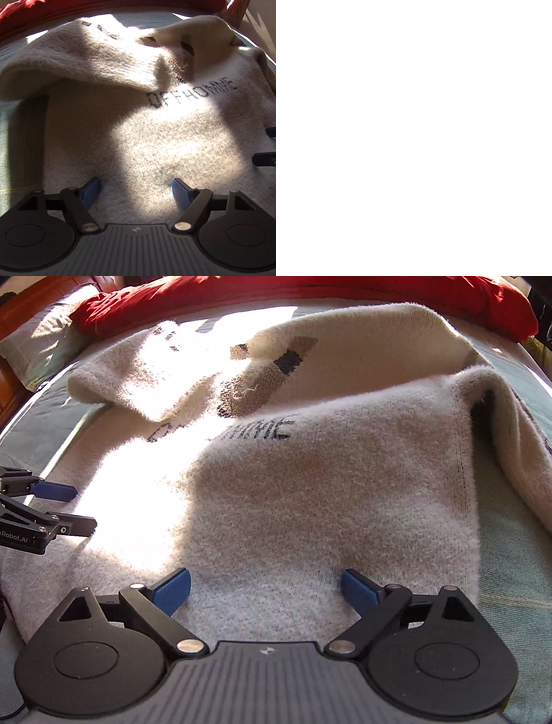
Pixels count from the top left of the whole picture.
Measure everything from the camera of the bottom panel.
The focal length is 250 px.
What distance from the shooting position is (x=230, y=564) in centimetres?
16.2

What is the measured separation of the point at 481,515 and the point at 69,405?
69.0 centimetres

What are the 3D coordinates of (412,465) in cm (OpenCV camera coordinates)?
(10.3, -3.3, 16.1)

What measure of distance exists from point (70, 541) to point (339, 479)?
9.82 inches

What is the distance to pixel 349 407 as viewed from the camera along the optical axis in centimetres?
18.2

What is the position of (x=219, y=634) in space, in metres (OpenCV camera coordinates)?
(-0.029, 0.074, 0.143)

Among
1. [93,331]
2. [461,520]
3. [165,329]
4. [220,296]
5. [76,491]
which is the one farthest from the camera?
[93,331]

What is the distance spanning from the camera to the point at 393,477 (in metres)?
0.161

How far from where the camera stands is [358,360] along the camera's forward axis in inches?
8.89

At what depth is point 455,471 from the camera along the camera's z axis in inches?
5.84

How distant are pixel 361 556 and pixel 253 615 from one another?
0.075 metres

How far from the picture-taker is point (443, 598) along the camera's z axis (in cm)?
7.2

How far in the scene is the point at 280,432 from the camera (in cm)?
18.4

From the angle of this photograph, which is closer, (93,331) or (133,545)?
(133,545)

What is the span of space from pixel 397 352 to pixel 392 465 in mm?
163

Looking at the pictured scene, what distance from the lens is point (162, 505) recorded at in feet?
0.633

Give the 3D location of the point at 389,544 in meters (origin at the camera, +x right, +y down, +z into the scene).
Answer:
(0.077, 0.020, 0.148)

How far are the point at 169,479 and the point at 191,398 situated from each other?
0.335 ft

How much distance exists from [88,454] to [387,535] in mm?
334

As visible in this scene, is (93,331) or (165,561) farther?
(93,331)

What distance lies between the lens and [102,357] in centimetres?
24.2

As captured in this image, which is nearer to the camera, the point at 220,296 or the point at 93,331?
the point at 220,296

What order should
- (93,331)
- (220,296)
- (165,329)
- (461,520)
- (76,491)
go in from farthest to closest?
1. (93,331)
2. (220,296)
3. (165,329)
4. (76,491)
5. (461,520)
